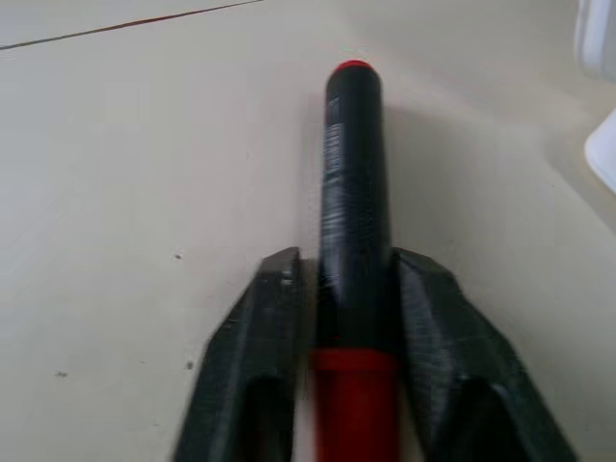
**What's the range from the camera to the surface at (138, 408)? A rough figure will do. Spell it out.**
Eight centimetres.

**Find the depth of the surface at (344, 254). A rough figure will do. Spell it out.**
Nine centimetres.

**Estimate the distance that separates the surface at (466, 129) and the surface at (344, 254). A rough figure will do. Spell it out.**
Seven centimetres.

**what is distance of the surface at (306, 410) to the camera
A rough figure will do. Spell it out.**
Eight centimetres.

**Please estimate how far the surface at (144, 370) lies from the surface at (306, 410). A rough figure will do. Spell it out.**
Four centimetres.

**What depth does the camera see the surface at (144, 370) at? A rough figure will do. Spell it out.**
Nine centimetres.

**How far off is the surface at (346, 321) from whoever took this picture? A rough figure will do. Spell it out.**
Eight centimetres.

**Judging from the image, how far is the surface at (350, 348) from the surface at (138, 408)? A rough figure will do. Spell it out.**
Five centimetres.

